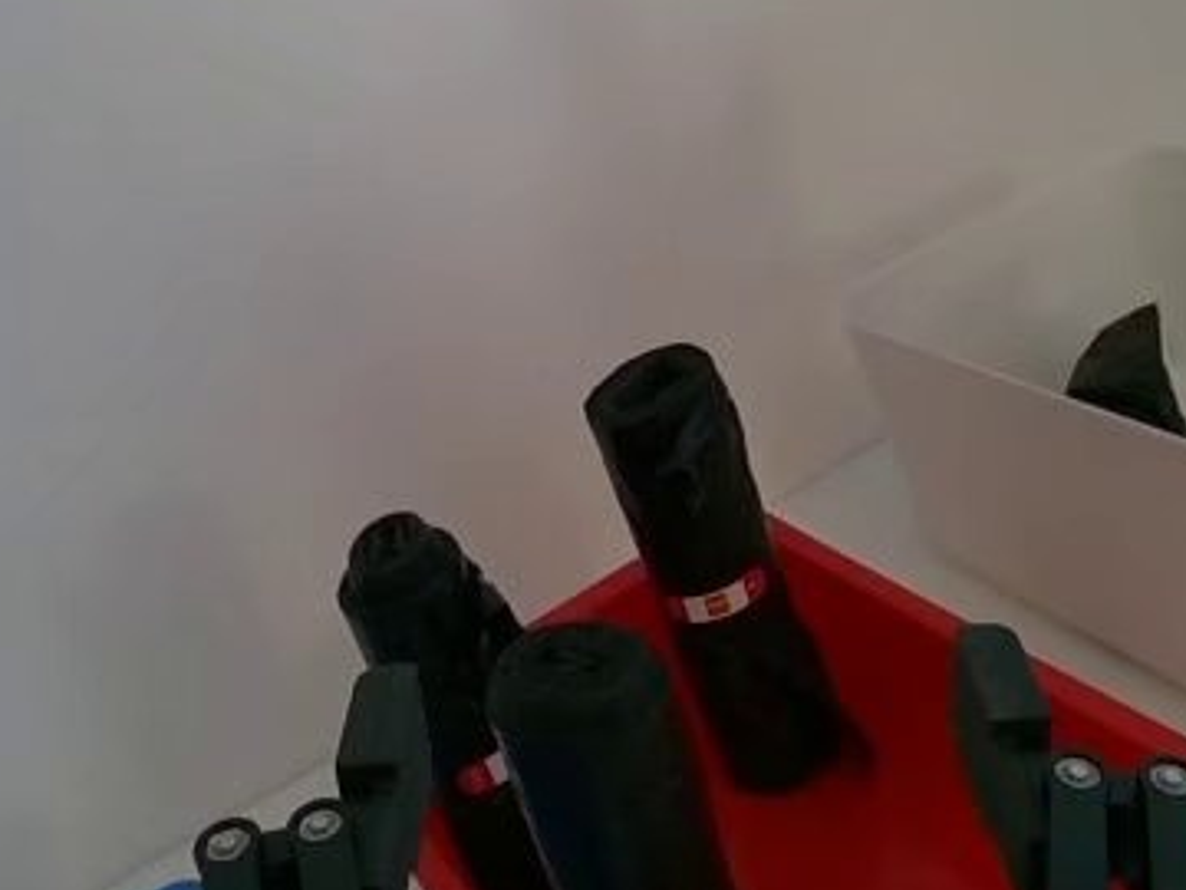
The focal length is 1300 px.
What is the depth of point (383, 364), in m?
0.522
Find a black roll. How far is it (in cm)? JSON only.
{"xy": [663, 413], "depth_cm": 39.2}
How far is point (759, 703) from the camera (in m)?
0.425
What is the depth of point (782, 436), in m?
0.624
